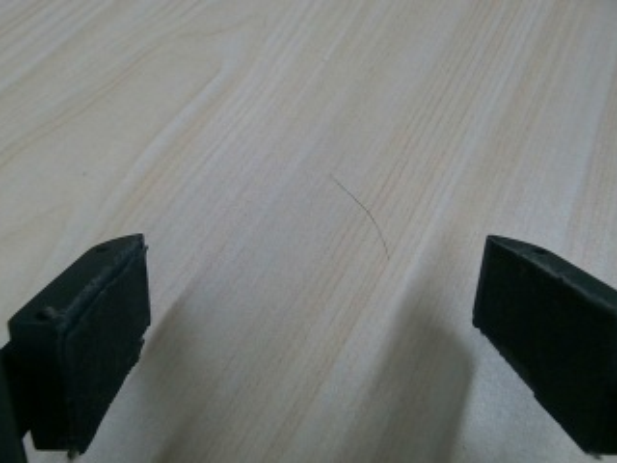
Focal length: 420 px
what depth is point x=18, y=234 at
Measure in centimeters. The camera is 11.5 cm from point x=18, y=234.
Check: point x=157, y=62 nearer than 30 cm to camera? Yes
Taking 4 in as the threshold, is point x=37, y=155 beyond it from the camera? Yes
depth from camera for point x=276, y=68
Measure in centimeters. It's roughly 15.1 cm from the lens.
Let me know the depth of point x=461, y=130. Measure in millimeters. Close to 143 mm.
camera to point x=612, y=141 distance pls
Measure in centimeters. I'd say 14.4 cm.
